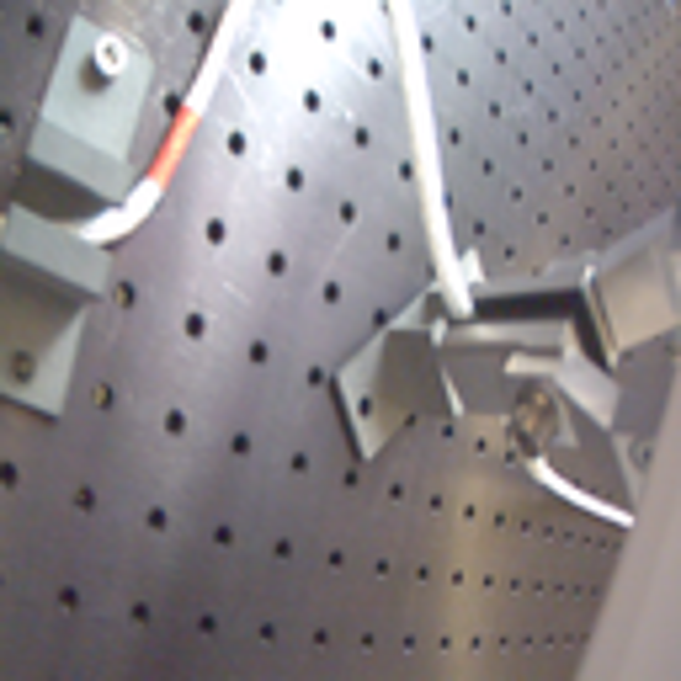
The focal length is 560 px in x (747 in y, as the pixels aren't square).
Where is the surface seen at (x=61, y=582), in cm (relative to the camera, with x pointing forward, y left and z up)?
(15.0, 8.7, -5.4)

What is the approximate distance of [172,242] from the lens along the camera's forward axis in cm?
17.0

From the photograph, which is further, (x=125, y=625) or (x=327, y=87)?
(x=327, y=87)

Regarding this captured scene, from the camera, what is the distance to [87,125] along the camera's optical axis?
14.2 cm

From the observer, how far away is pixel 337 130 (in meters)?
0.206

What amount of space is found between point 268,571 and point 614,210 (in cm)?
28.4

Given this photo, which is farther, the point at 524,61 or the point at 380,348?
the point at 524,61

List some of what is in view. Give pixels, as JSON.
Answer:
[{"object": "cable", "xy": [422, 188]}]

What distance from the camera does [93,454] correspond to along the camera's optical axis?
0.512 ft

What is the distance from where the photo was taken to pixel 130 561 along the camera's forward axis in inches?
6.43

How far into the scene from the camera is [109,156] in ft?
0.449

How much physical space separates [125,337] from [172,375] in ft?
0.059

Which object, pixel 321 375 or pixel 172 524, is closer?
pixel 172 524

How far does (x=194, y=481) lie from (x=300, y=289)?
63mm

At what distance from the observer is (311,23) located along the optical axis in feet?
0.648

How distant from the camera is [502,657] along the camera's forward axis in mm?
279

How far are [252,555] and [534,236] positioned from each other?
19.0 cm

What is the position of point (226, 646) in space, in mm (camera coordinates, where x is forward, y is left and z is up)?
(184, 42, -80)
